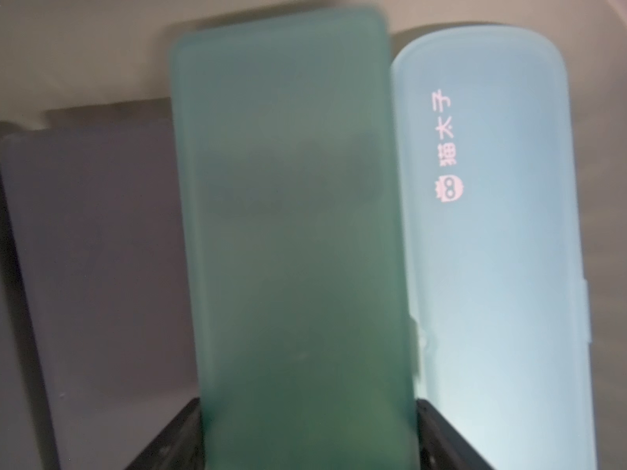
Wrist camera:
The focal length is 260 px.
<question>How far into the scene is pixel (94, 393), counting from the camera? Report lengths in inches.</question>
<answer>4</answer>
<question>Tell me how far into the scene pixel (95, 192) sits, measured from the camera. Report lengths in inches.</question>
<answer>4</answer>
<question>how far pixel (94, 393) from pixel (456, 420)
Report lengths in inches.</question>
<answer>5</answer>
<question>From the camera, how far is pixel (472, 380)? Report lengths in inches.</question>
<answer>4</answer>
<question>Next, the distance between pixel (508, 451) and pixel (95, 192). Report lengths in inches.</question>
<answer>7</answer>
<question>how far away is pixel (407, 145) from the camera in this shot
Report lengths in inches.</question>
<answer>4</answer>
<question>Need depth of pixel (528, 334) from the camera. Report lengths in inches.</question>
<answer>4</answer>
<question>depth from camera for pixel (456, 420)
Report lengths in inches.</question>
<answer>4</answer>
